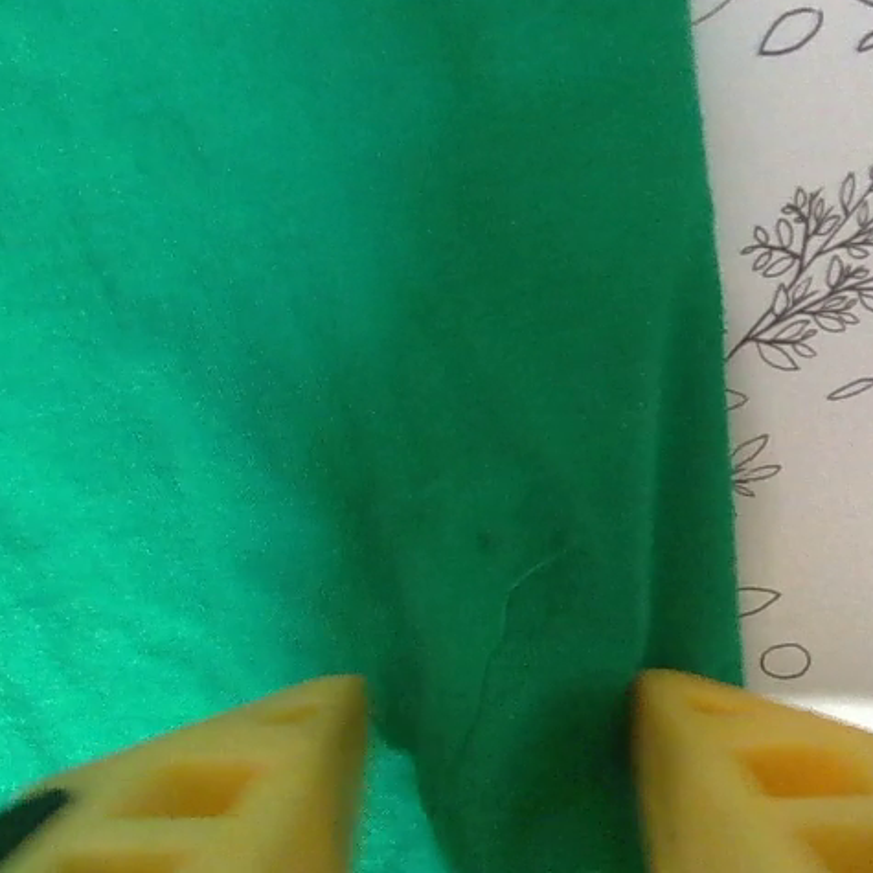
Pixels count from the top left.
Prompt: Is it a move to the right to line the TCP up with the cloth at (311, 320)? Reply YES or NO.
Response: NO

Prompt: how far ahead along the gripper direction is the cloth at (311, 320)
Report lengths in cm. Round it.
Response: ~2 cm

